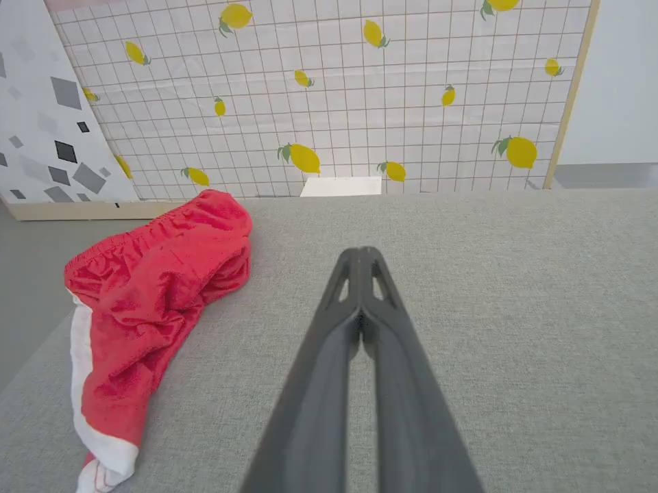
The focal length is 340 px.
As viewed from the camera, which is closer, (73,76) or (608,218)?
(608,218)

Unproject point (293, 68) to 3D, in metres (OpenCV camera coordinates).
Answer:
(-0.088, -0.438, 0.798)

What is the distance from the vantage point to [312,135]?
0.901 m

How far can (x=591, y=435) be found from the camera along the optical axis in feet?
0.605

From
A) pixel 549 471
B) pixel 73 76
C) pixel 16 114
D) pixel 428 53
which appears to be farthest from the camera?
pixel 16 114

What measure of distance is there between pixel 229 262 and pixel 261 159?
2.408 ft

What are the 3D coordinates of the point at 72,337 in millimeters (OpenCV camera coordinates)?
(-226, 80, 303)

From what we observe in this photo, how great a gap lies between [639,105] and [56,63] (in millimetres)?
1640

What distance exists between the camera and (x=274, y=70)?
808 millimetres

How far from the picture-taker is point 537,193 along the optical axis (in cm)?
40.6

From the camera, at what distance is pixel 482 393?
21.2 centimetres

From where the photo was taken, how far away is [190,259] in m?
0.269

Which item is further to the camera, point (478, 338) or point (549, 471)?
point (478, 338)

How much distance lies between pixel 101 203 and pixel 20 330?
47.7cm

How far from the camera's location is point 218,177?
3.365 ft

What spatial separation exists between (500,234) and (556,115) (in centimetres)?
66.9

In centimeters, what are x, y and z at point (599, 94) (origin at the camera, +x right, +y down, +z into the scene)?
(78.9, -44.6, 88.9)

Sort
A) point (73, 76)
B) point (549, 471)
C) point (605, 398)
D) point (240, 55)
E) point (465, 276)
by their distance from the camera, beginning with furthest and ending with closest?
point (73, 76)
point (240, 55)
point (465, 276)
point (605, 398)
point (549, 471)

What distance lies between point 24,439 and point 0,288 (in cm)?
106.1

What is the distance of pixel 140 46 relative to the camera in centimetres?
81.5

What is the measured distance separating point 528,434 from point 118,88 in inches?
43.88

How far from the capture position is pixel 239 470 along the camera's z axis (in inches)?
7.96

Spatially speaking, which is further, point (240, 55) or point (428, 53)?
point (240, 55)
